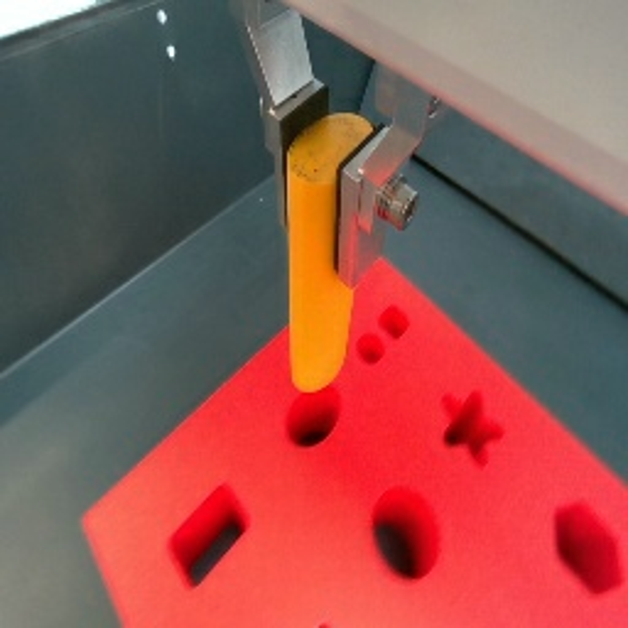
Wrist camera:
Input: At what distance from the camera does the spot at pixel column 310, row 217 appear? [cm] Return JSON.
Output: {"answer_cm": 13.3}
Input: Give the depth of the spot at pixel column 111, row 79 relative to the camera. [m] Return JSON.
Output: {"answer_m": 0.282}
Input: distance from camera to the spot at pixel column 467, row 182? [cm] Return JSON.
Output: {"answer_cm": 40.5}
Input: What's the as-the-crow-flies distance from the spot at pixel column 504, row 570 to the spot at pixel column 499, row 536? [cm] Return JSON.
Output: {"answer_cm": 1.2}
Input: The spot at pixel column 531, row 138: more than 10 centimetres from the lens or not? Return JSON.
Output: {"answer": false}
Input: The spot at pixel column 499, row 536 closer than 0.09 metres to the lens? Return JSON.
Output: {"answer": false}
